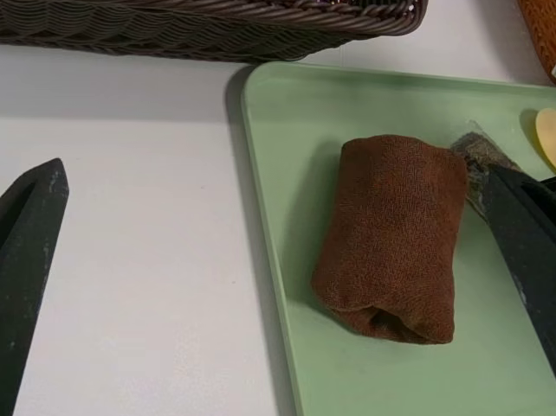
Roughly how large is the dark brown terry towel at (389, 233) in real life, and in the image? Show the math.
Actual size ≈ 12.2 cm
Edge pixels: (380, 336), (398, 135)
Size in the image = √((398 - 380)² + (336 - 135)²) = 202 px
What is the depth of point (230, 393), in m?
0.30
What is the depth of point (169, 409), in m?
0.29
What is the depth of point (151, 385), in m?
0.29
